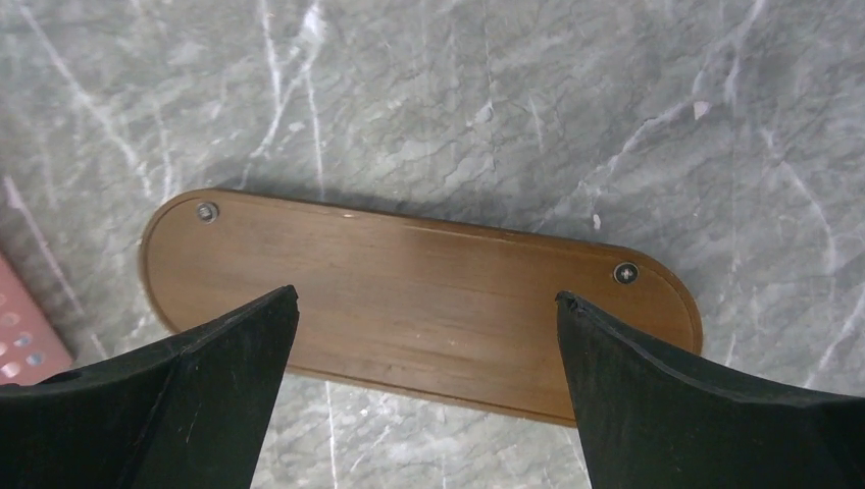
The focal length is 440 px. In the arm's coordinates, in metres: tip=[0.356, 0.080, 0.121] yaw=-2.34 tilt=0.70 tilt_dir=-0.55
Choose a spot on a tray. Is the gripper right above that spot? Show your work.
Tray: pixel (408, 256)
Where the gripper would land: (457, 250)
Gap right in the picture ≈ -0.026 m
Gap up in the picture ≈ -0.005 m
Picture right, in the arm's axes = (cos(yaw), sin(yaw)) = (cos(-2.34), sin(-2.34)) = (-0.696, -0.718)
Picture up, in the arm's axes = (-sin(yaw), cos(yaw)) = (0.718, -0.696)
Move = gap right × picture right + gap up × picture up = -0.026 × (-0.696, -0.718) + (-0.005) × (0.718, -0.696) = (0.015, 0.022) m
Target = tip + move = (0.356, 0.080) + (0.015, 0.022) = (0.371, 0.102) m
Distance to move = √(0.015² + 0.022²) = 0.027 m
Lined up (within 0.02 m)? 0.027 ≥ 0.02, so no
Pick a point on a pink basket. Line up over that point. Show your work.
Pink basket: pixel (24, 337)
Where the gripper would land: (457, 250)
Gap right in the picture ≈ -0.280 m
Gap up in the picture ≈ -0.068 m
Picture right, in the arm's axes = (cos(yaw), sin(yaw)) = (cos(-2.34), sin(-2.34)) = (-0.696, -0.718)
Picture up, in the arm's axes = (-sin(yaw), cos(yaw)) = (0.718, -0.696)
Move = gap right × picture right + gap up × picture up = -0.280 × (-0.696, -0.718) + (-0.068) × (0.718, -0.696) = (0.146, 0.248) m
Target = tip + move = (0.356, 0.080) + (0.146, 0.248) = (0.502, 0.328) m
Distance to move = √(0.146² + 0.248²) = 0.288 m
Lined up before the move (within 0.02 m)? 0.288 ≥ 0.02, so no
